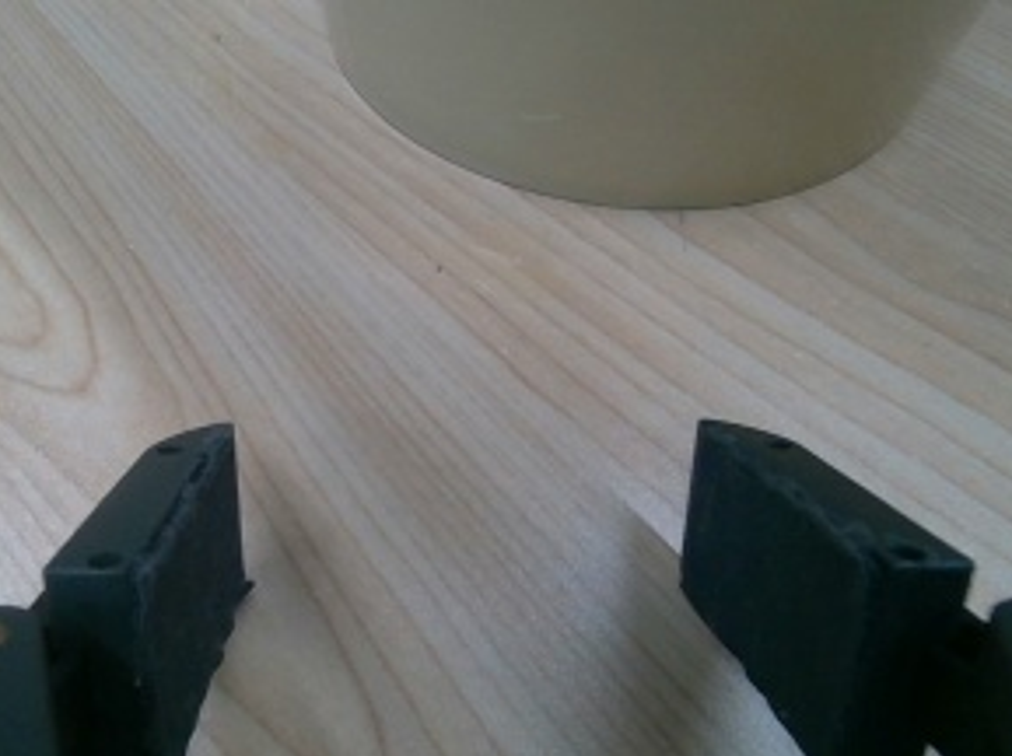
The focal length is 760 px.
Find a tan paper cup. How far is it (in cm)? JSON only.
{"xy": [632, 103], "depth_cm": 12.6}
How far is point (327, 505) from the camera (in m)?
0.112
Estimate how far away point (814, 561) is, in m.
0.068
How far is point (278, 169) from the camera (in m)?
0.148
